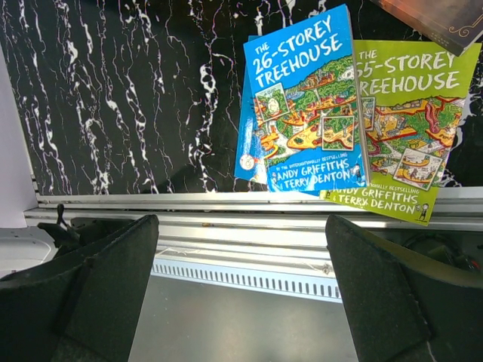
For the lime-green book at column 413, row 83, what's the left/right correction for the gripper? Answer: right: 0.186 meters
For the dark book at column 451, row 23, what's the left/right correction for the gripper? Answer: right: 0.204 meters
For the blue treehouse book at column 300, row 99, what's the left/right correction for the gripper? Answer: right: 0.070 meters
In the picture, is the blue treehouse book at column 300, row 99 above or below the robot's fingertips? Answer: above
